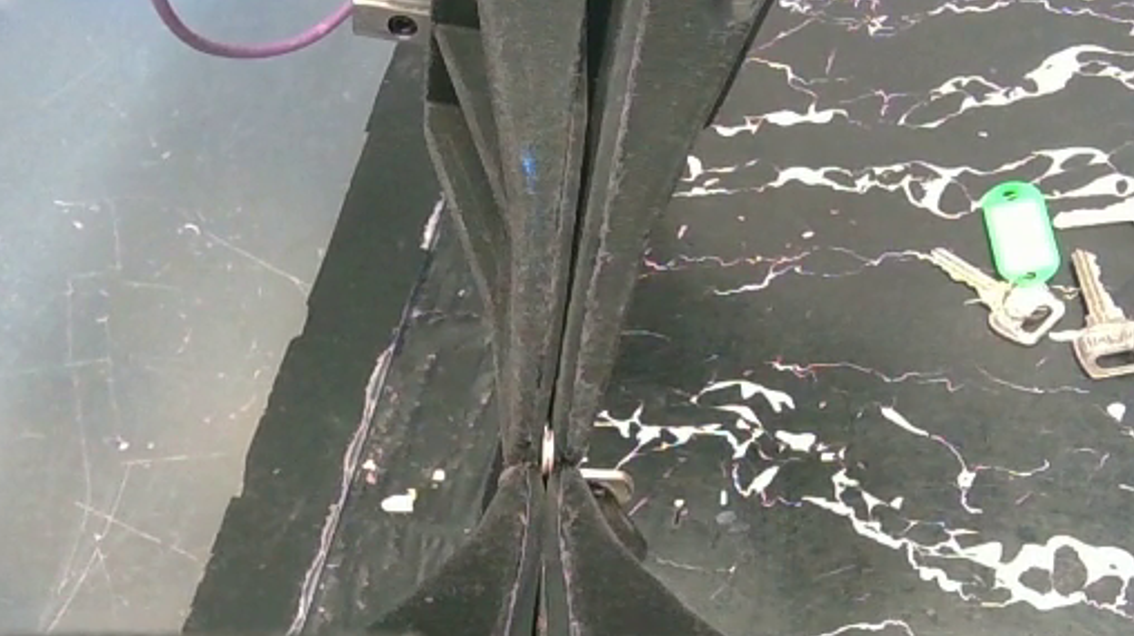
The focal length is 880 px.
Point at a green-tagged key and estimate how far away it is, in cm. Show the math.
Pixel: (1016, 219)
Endpoints: (991, 241), (1049, 226)
Size in pixels = √((1049 - 991)² + (241 - 226)²) = 60 px
Actual size ≈ 2.2 cm
Distance from the camera = focal length × actual size / size in pixels = 880 × 2.2 / 60 = 32.3 cm
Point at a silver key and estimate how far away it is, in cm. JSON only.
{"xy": [1117, 347], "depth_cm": 31.6}
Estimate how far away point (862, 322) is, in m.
0.349
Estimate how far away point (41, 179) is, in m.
0.532
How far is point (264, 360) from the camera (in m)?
0.422
